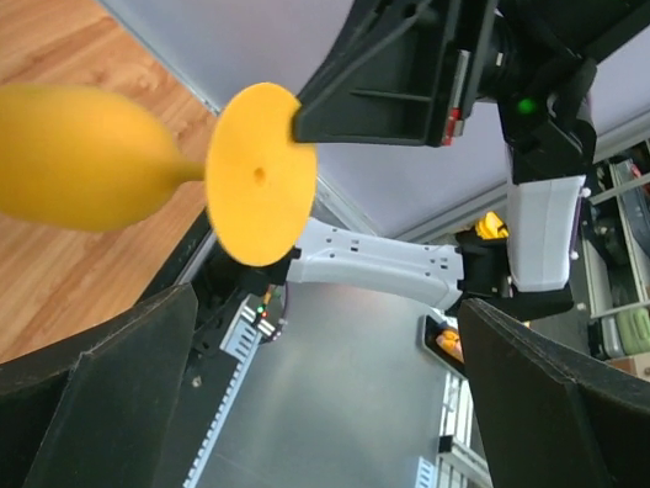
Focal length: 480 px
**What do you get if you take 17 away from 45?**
Taking 17 away from 45 leaves 28.

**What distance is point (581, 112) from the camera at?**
I'd say 324 mm.

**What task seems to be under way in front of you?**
Another robot arm seems to be holding out a yellow object, perhaps to hand it over to me.

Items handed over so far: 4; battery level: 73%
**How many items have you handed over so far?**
4 items

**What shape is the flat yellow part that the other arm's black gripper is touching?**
A round disc

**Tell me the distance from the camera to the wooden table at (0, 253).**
457 mm.

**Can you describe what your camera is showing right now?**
A robot arm with white and black segments holds a yellow object with a rounded body and a flat disc, with a wood-grain surface on the left and my own dark gripper jaws at the bottom.

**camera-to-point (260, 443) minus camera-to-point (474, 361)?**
Point (260, 443) is farther by 433 mm.

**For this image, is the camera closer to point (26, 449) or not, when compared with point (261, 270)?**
Yep.

